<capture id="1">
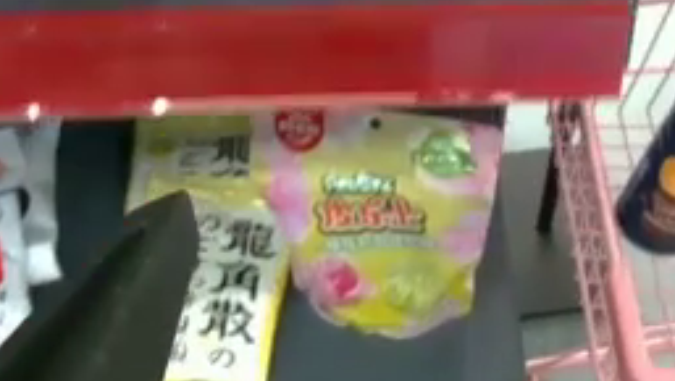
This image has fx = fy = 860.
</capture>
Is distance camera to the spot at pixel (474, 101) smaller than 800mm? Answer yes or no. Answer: Yes.
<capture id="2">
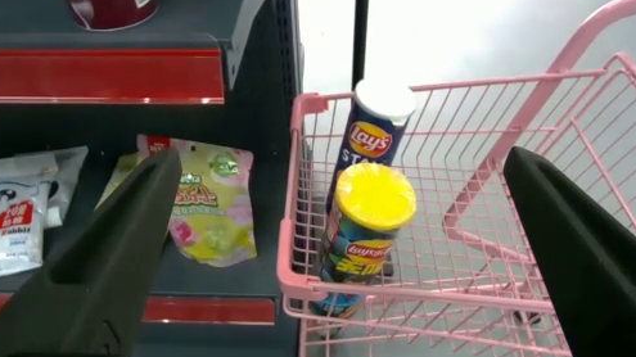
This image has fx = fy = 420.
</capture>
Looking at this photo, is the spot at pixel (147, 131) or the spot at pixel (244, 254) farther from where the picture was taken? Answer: spot at pixel (147, 131)
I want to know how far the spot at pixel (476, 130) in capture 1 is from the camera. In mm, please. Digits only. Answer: 574
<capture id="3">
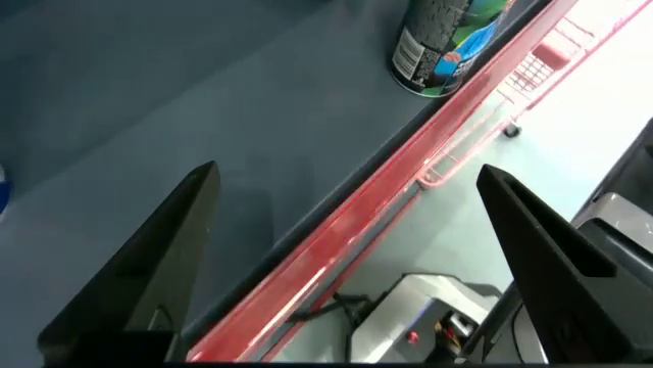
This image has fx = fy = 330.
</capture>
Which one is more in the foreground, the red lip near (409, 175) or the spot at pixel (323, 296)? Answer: red lip near (409, 175)
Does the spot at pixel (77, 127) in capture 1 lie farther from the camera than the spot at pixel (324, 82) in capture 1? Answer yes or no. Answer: Yes.
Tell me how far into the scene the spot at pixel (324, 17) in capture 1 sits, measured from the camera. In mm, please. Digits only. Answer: 329
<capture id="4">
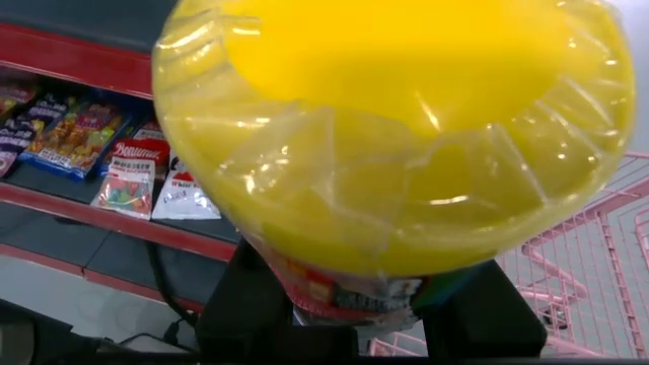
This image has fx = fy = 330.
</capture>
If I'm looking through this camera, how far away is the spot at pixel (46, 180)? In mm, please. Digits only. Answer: 701
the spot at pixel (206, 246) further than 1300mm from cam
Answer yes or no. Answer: No.
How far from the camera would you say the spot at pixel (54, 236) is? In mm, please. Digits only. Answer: 1065
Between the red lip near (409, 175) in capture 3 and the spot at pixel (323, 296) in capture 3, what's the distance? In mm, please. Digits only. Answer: 822
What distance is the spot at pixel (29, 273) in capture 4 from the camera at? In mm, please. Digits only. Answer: 1072
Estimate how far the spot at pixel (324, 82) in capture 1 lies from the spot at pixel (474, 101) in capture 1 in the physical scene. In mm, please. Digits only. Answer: 60
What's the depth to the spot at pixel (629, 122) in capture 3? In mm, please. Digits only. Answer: 1555
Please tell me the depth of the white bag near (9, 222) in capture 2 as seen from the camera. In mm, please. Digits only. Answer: 665
